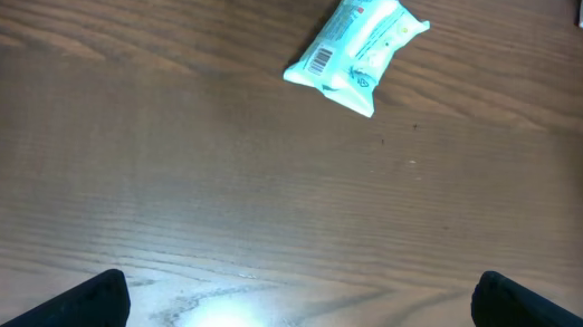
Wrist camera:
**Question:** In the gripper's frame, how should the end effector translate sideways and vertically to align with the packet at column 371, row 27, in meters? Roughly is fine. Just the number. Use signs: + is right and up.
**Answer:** (0.06, 0.04)

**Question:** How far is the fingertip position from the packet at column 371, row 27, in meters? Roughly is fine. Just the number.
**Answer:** 0.28

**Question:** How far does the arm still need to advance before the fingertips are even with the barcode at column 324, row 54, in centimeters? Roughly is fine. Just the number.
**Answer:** 25

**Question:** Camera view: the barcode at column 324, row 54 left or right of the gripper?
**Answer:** right

